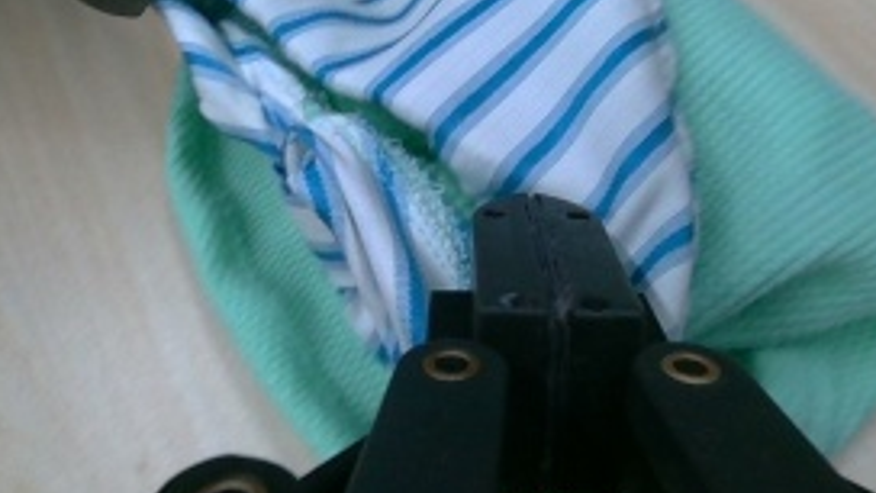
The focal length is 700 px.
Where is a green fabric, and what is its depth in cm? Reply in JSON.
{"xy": [851, 256], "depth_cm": 10.3}
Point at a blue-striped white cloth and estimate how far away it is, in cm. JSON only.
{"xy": [433, 69], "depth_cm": 12.6}
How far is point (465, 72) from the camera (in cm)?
12.5
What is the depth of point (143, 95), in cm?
18.9
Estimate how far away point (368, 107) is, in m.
0.13
